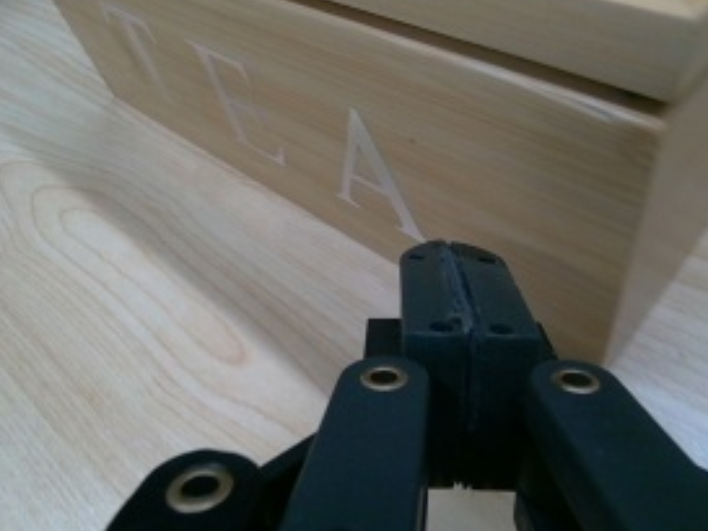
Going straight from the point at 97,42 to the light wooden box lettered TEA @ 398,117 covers 6.3 in.
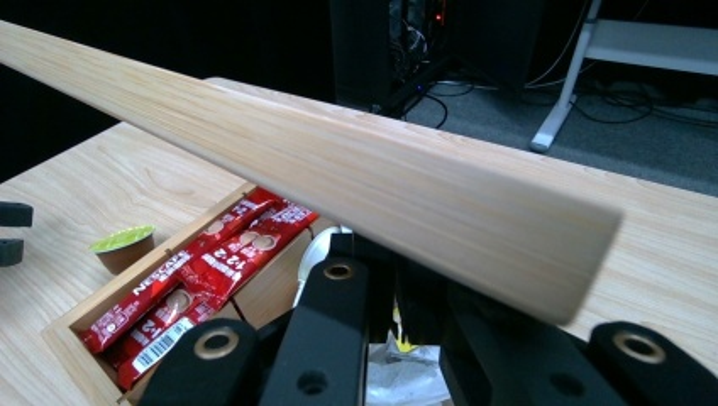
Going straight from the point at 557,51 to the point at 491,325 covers 80.4 in.
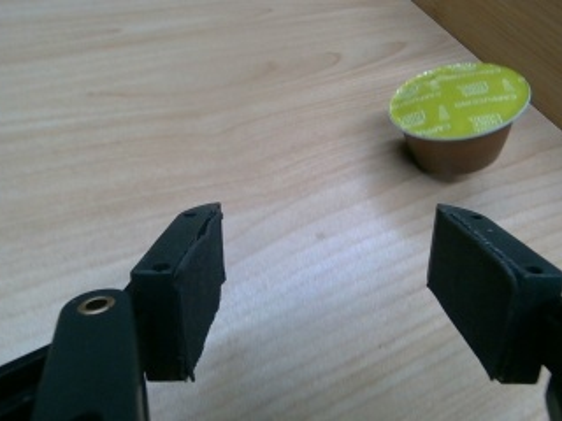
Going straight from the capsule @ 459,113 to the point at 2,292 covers 7.0 in.
